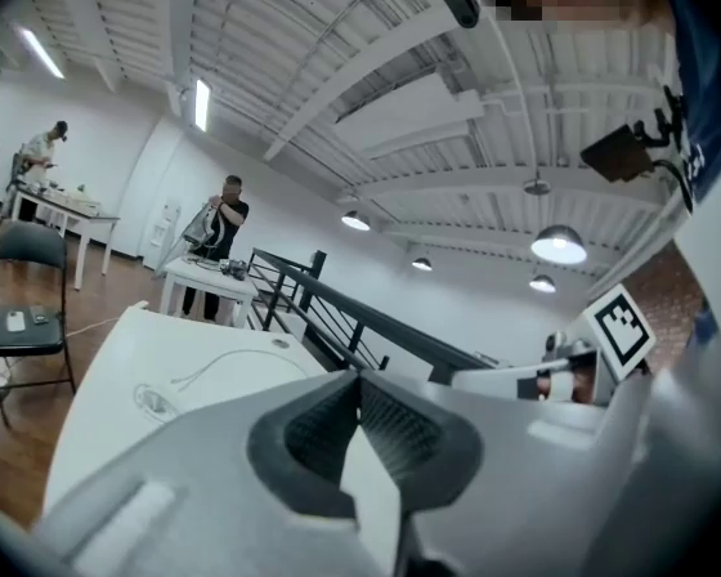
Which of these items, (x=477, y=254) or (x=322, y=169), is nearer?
(x=322, y=169)

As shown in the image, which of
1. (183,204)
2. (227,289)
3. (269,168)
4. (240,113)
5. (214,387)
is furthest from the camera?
(269,168)

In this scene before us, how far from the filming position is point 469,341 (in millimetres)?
4398

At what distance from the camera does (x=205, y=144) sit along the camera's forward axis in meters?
2.22

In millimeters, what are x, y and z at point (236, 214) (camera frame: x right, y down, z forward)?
(-1078, -640, 1431)

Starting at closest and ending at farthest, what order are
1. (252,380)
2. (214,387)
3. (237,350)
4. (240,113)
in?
(214,387)
(252,380)
(237,350)
(240,113)

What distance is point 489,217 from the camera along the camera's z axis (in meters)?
3.01

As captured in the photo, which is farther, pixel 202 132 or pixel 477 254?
pixel 477 254

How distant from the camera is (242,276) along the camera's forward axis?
4.387 ft

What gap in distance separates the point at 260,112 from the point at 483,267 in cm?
564.4

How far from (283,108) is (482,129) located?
2432 millimetres

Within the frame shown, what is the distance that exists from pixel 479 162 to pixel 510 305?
3.54 meters

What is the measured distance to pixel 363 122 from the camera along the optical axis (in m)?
1.64

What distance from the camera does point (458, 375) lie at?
0.486 feet

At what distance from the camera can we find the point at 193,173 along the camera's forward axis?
226.5 cm

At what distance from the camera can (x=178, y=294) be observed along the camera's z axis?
1.34 meters

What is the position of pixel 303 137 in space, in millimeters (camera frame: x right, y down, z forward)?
(-866, -2352, 2446)

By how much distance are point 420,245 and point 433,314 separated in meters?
2.10

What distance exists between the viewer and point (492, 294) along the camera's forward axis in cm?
432.0

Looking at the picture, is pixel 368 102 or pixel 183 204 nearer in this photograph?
pixel 368 102

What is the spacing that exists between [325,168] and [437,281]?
3.95 m

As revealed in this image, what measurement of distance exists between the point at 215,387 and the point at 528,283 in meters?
5.56

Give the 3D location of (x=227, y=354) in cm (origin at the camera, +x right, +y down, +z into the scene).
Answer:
(-35.7, 18.5, 44.8)
